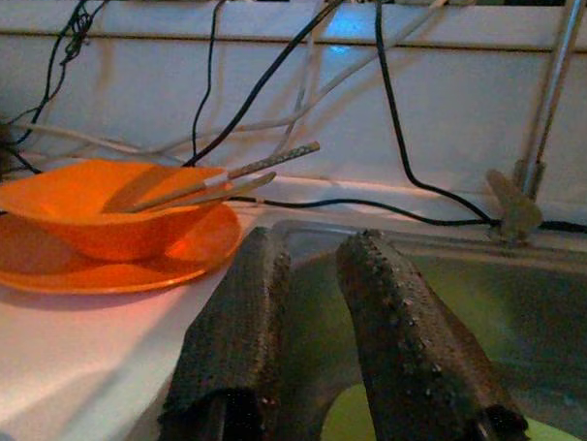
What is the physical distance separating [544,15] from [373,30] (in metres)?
0.16

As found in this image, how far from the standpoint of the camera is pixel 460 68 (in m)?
0.40

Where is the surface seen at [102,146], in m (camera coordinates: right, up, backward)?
(-0.253, 0.097, -0.501)

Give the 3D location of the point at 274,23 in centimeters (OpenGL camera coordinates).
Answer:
(-2.1, 21.0, -40.6)

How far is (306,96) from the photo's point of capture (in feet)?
1.42

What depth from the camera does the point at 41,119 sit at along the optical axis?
50.9 cm

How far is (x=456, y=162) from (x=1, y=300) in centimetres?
43.5

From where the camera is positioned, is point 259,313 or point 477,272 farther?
point 477,272

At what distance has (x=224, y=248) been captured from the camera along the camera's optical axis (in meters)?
0.34

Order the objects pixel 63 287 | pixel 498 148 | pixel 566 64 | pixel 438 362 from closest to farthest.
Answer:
pixel 438 362, pixel 63 287, pixel 566 64, pixel 498 148

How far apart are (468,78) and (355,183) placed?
6.40 inches

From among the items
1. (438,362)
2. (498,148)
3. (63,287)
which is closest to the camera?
(438,362)

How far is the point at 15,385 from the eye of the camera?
19.3 centimetres

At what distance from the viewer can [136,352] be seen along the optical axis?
22.1 centimetres

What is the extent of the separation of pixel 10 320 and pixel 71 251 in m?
0.09

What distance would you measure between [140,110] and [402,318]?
0.48 m

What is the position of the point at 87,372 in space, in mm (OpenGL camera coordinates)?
(-110, -81, -203)

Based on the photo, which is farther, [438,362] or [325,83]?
[325,83]

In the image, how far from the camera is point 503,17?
37.2 cm

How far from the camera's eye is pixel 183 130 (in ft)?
1.54

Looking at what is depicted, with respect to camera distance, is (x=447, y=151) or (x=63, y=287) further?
(x=447, y=151)

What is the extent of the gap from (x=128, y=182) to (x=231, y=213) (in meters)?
0.11

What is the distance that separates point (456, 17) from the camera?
1.240 feet
